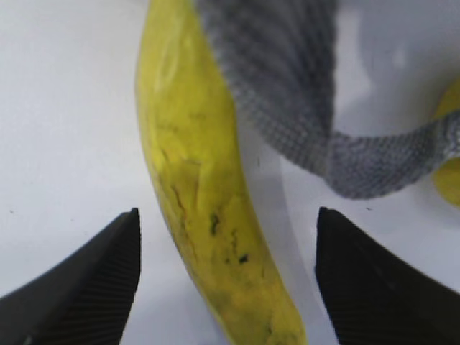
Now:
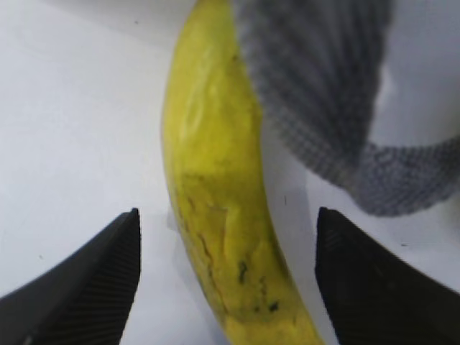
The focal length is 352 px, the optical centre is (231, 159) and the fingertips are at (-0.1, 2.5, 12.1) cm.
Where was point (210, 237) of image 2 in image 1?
[184, 189]
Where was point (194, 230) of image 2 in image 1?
[167, 182]
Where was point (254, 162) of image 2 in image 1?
[229, 120]
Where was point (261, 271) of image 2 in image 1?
[233, 224]
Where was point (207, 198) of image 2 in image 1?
[181, 151]
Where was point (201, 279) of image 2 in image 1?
[174, 231]
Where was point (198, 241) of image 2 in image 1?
[171, 193]
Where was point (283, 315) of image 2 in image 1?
[252, 267]
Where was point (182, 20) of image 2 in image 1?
out of view
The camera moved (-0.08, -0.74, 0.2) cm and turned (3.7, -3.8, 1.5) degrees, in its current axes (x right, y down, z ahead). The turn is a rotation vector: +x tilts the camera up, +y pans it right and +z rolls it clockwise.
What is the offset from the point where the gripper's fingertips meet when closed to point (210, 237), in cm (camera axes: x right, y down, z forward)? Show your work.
In image 1: (184, 189)
Lens distortion: small
With the camera's turn undone = (184, 189) rotated by (-3.7, 3.8, -1.5) degrees = (208, 213)
Parallax in y = 213 − 237 = -24 px
Pixels from centre = 213 − 159 = 54 px
Depth = (focal length × move down − pixels from centre × move ahead) ÷ parallax = (352 × (-0.74) − 54 × 0.2) ÷ (-24) = (-260.48 − 10.8) ÷ (-24) = -271.28 ÷ (-24) = 11.3 cm
Right of the camera = (x − centre x) × depth ÷ focal length = (210 − 231) × 11.3 ÷ 352 = -0.7 cm
Down from the camera = (y − centre y) × depth ÷ focal length = (237 − 159) × 11.3 ÷ 352 = 2.5 cm
From the fingertips = (right, down, depth) − fingertips = (-0.7, 2.5, 11.3) − (-0.1, 2.5, 12.1) = (-0.6, 0.0, -0.8) cm
If I closed now, would that point be between the fingertips? yes
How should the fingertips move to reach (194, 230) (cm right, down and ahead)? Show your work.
In image 1: (167, 182)
Lens distortion: small
With the camera's turn undone = (167, 182) rotated by (-3.7, 3.8, -1.5) degrees = (191, 206)
Parallax in y = 206 − 230 = -24 px
Pixels from centre = 206 − 159 = 47 px
Depth = (focal length × move down − pixels from centre × move ahead) ÷ parallax = (352 × (-0.74) − 47 × 0.2) ÷ (-24) = (-260.48 − 9.4) ÷ (-24) = -269.88 ÷ (-24) = 11.2 cm
Right of the camera = (x − centre x) × depth ÷ focal length = (194 − 231) × 11.2 ÷ 352 = -1.2 cm
Down from the camera = (y − centre y) × depth ÷ focal length = (230 − 159) × 11.2 ÷ 352 = 2.3 cm
From the fingertips = (right, down, depth) − fingertips = (-1.2, 2.3, 11.2) − (-0.1, 2.5, 12.1) = (-1.1, -0.2, -0.9) cm
If I closed now, would that point be between the fingertips? yes
